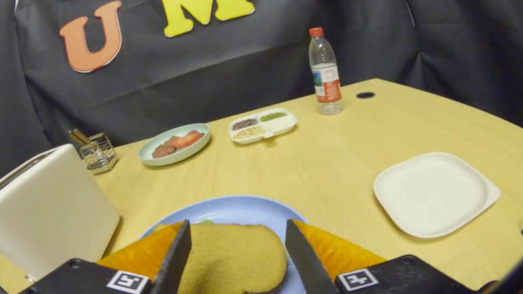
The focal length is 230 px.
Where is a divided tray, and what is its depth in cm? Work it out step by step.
Pixel: (263, 125)
Edge pixels: (229, 135), (295, 116)
Size in pixels = √((295 - 229)² + (135 - 116)²) = 69 px
Actual size ≈ 16.6 cm
Depth = focal length · actual size / size in pixels = 230 · 16.6 / 69 = 55.3 cm
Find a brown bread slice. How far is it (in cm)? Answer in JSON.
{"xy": [229, 260], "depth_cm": 15.5}
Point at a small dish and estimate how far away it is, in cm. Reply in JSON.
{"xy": [174, 144], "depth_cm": 56.7}
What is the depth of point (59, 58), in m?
0.707
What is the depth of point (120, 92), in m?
0.804
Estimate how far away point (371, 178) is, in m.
0.269
